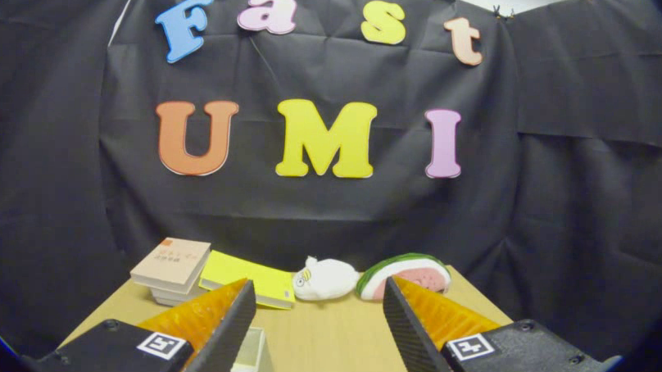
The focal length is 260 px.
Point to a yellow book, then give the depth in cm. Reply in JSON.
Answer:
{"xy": [268, 282], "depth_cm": 67.5}

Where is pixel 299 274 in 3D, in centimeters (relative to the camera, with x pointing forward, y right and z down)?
(72.7, -9.0, 29.8)

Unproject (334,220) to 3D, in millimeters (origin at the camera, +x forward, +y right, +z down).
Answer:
(958, 14, 146)

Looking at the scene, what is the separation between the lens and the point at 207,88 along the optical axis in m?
0.839

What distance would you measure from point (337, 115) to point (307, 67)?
9.37 inches

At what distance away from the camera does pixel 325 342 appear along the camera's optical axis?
20.20 inches

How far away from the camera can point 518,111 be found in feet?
3.314

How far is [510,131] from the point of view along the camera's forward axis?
101.7cm

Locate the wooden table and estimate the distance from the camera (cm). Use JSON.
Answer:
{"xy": [325, 365], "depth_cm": 42.7}

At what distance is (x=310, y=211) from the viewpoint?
37.23 inches

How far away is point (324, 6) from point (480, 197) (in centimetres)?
114.4

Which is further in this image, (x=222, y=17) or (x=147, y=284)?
(x=222, y=17)

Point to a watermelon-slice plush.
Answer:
(405,274)

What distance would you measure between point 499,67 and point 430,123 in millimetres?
572

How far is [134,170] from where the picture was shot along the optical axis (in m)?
0.802

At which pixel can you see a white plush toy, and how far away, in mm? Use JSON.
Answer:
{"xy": [324, 279], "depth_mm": 679}

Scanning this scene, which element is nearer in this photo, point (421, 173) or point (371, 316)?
point (371, 316)

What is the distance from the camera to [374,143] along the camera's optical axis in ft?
3.147

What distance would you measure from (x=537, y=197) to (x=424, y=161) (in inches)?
23.90

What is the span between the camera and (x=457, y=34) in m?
0.912

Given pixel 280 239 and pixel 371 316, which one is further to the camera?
pixel 280 239
